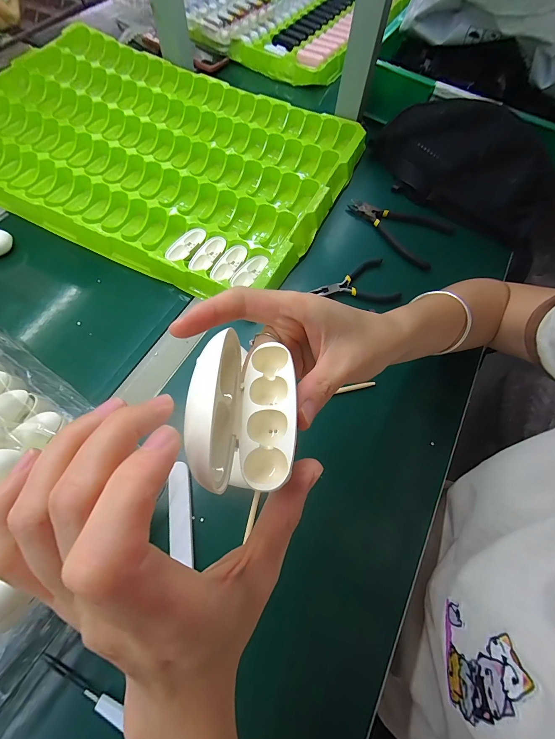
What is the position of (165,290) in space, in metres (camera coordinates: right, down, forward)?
(-0.142, -0.100, 0.385)

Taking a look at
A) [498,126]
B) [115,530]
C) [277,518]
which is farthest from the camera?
[498,126]

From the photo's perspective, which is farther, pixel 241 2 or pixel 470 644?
pixel 241 2

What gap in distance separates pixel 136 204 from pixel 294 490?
0.449m

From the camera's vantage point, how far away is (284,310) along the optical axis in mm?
162

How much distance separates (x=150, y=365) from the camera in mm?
340

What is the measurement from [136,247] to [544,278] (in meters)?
1.794

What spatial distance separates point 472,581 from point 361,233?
41.8 centimetres

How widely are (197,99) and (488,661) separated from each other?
81.5cm

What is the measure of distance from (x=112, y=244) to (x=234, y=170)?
22.6 cm

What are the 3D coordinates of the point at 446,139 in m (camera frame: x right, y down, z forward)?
(0.235, -0.320, 0.423)

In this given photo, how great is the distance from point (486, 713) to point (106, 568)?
9.07 inches

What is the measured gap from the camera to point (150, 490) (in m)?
0.081

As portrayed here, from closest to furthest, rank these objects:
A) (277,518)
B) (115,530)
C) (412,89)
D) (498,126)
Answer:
(115,530)
(277,518)
(498,126)
(412,89)

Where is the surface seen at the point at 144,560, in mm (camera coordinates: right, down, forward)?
(-34, 48, 77)

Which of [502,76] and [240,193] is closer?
[240,193]

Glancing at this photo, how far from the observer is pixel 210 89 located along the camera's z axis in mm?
542

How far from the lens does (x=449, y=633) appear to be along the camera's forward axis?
210 millimetres

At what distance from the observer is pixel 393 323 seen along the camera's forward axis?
0.192 meters

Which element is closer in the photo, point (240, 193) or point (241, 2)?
point (240, 193)

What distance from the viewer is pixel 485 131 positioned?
39.8cm

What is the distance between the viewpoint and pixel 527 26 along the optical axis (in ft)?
1.389

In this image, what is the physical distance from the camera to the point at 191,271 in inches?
14.22
